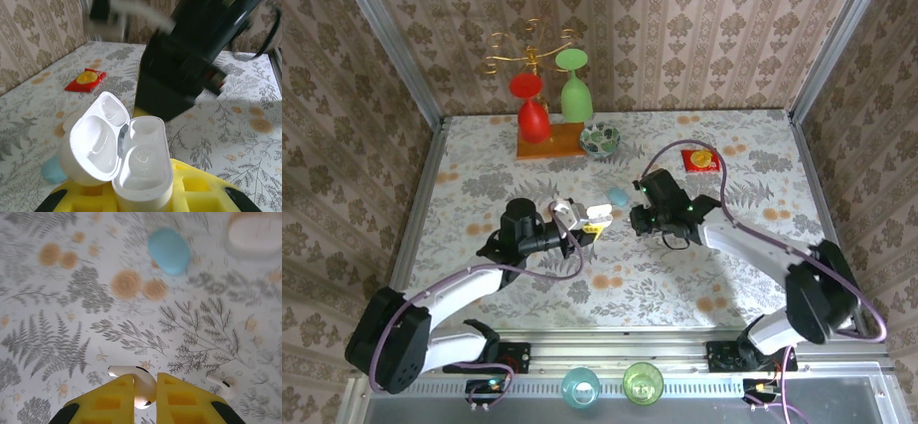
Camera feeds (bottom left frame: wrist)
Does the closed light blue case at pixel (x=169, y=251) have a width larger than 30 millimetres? yes
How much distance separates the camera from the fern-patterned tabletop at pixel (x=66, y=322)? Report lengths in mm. 251 millimetres
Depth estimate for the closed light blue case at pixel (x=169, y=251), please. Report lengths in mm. 203 millimetres
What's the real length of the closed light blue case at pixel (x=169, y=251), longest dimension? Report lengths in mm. 62 millimetres
